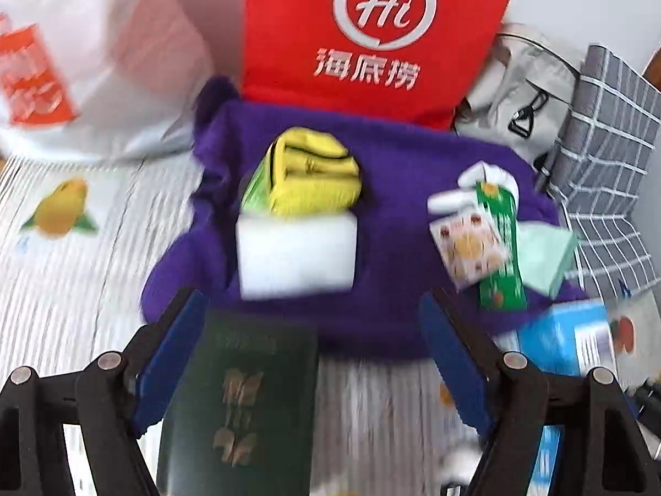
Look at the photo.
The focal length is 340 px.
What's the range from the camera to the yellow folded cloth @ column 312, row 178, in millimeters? 230 millimeters
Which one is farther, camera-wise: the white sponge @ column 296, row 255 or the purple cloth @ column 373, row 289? The purple cloth
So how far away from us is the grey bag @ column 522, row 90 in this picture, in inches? 13 inches
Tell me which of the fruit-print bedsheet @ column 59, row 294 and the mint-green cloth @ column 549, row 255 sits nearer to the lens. The fruit-print bedsheet
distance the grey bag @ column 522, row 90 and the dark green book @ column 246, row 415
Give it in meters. 0.40 meters
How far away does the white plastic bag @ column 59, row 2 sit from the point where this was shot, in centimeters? 13 centimeters
